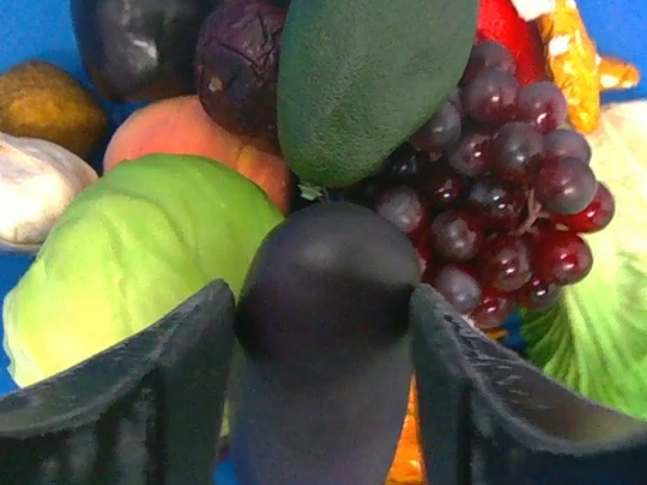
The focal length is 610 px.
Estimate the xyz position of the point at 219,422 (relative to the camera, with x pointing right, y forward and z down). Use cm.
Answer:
(-2.2, 12.8, 3.7)

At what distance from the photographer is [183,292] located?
0.554 ft

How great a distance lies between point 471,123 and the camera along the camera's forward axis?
22.2 centimetres

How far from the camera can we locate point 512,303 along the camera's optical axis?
0.238m

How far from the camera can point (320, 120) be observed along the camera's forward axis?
0.176 m

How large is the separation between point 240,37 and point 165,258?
0.090 m

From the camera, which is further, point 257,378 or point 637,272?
point 637,272

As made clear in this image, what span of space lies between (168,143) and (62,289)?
0.287 ft

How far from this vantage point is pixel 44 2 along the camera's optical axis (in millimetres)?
234

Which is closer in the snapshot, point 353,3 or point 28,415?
point 28,415

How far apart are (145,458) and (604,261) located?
0.201 m

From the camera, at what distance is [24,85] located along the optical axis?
9.77 inches

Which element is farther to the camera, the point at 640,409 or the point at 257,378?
the point at 640,409

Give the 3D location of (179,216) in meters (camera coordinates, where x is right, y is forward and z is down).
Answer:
(-0.040, 0.173, -0.007)

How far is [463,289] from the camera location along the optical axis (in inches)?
8.77

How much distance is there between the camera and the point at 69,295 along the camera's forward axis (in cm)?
16.3

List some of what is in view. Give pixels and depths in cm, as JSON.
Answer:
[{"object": "purple eggplant", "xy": [315, 418], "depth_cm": 12.6}]

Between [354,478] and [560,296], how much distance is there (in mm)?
137
